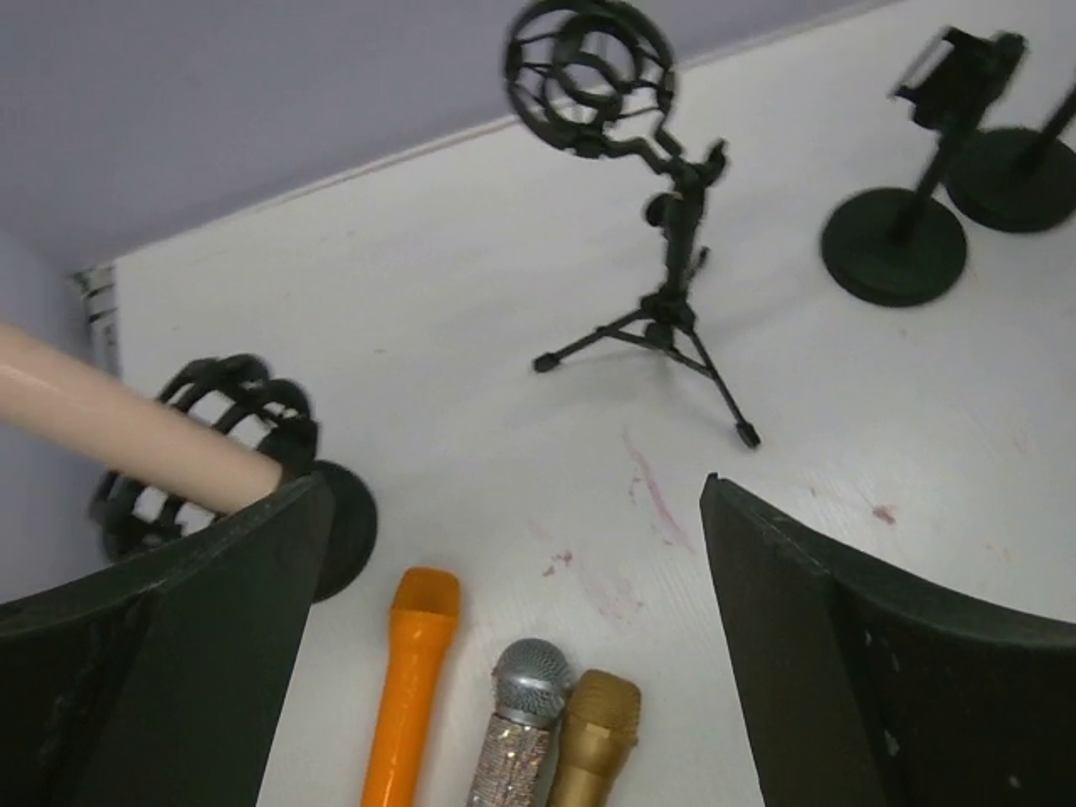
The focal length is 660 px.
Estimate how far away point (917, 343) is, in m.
0.52
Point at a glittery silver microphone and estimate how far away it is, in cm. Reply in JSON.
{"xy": [532, 673], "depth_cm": 40.0}
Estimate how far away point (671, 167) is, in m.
0.35
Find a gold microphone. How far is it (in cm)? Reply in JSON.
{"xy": [599, 732], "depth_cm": 38.5}
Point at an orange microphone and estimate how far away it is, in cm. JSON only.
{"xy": [424, 617], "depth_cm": 42.2}
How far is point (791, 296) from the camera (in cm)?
54.5
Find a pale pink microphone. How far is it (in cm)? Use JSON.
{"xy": [61, 399], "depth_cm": 24.8}
